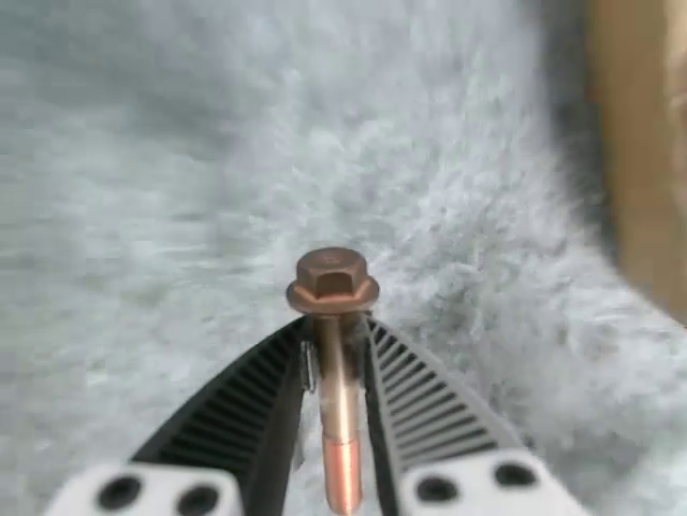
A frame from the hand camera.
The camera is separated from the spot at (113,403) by twenty-two centimetres.
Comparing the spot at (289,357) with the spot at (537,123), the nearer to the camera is the spot at (289,357).
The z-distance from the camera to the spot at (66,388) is twenty-two centimetres.
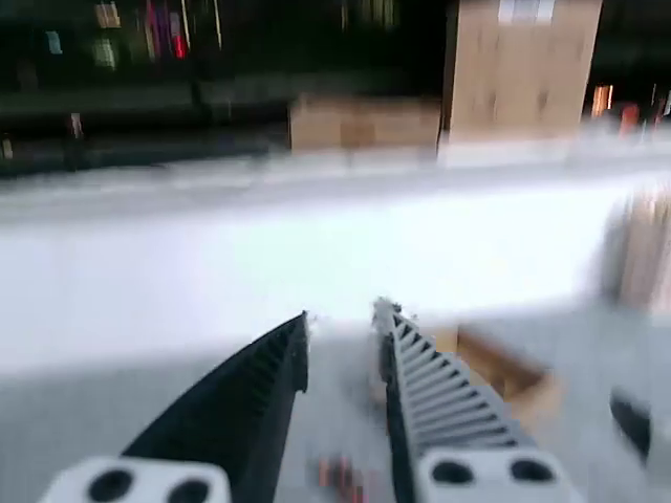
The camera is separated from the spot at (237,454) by eight centimetres.
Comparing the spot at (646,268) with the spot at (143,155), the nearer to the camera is the spot at (143,155).
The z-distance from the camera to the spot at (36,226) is fifty-five centimetres.
